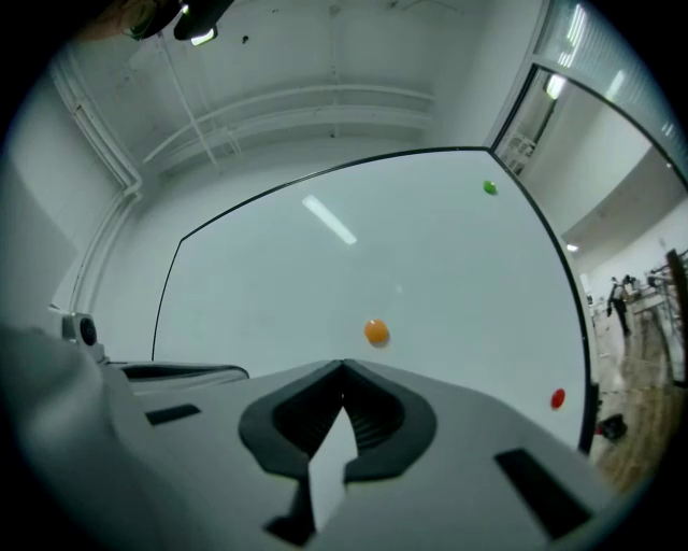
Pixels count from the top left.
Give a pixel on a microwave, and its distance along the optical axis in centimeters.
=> There isn't a microwave in this view.
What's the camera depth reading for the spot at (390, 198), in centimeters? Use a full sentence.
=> The range from the camera to the spot at (390, 198) is 28.7 centimetres.
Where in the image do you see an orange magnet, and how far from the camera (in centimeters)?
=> (375, 333), 20.6 centimetres
